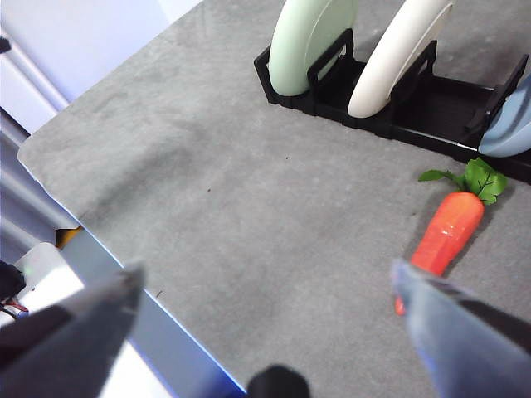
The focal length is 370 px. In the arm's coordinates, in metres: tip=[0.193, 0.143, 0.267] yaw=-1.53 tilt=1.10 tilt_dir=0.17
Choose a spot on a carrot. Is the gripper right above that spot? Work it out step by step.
Carrot: at (456, 220)
Where the gripper would land: below the picture
Error right in the picture ≈ 0.135 m
Error up in the picture ≈ 0.157 m
Picture right, in the arm's axes = (cos(yaw), sin(yaw)) = (cos(-1.53), sin(-1.53)) = (0.041, -0.999)
Picture up, in the arm's axes = (-sin(yaw), cos(yaw)) = (0.999, 0.041)
Move = error right * picture right + error up * picture up = 0.135 * (0.041, -0.999) + 0.157 * (0.999, 0.041) = (0.162, -0.128) m
New position = tip + move = (0.193, 0.143) + (0.162, -0.128) = (0.355, 0.015) m
Length of the move = sqrt(0.162^2 + (-0.128)^2) = 0.206 m
Lined up (within 0.02 m)? 0.206 >= 0.02, so no
